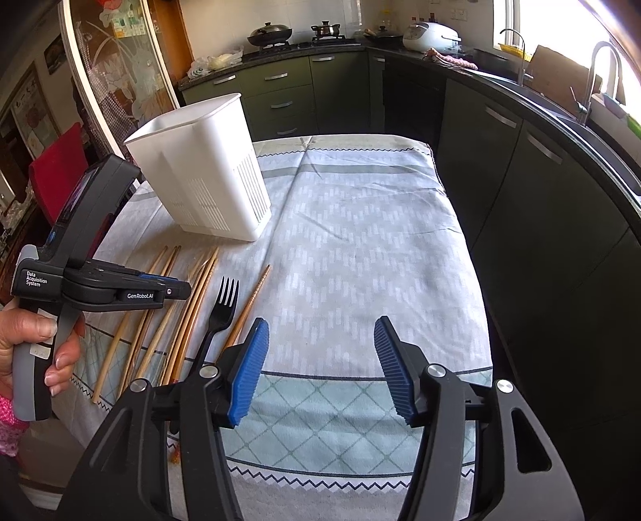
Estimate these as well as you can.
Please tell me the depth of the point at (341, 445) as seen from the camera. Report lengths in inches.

~6.0 in

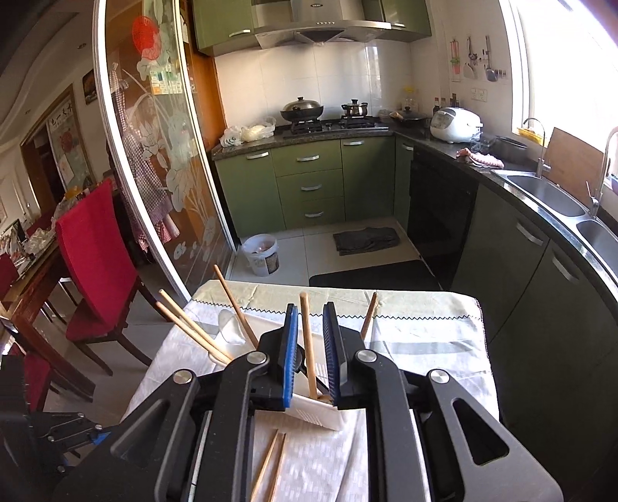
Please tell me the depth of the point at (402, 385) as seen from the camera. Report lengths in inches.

~2.4 in

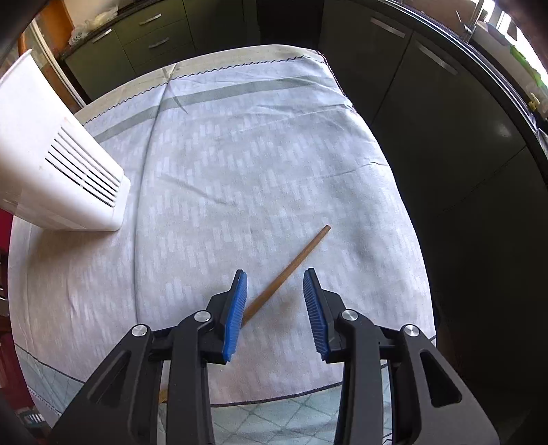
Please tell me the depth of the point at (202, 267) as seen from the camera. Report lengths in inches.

~5.4 in

